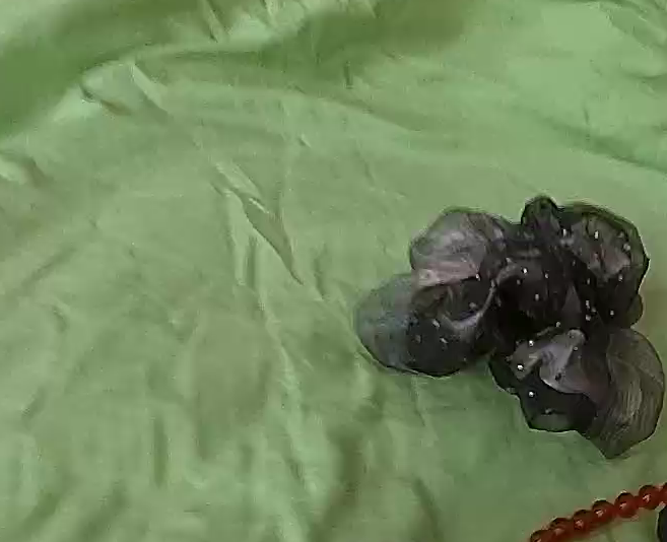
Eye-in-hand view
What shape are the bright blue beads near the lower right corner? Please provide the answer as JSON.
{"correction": "The beads are red, not blue.", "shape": "round"}
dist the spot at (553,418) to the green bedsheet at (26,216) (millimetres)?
Best guess: 253 mm.
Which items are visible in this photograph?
A gathered black sheer fabric accessory with small shiny dots, part of a string of red beads, and a green cloth are visible.
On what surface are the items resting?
A wrinkled green cloth.
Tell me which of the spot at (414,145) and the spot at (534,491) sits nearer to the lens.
The spot at (534,491), I think.
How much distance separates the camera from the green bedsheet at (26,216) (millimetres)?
I'd estimate 283 mm.
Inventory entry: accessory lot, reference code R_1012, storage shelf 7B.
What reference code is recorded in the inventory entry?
R_1012
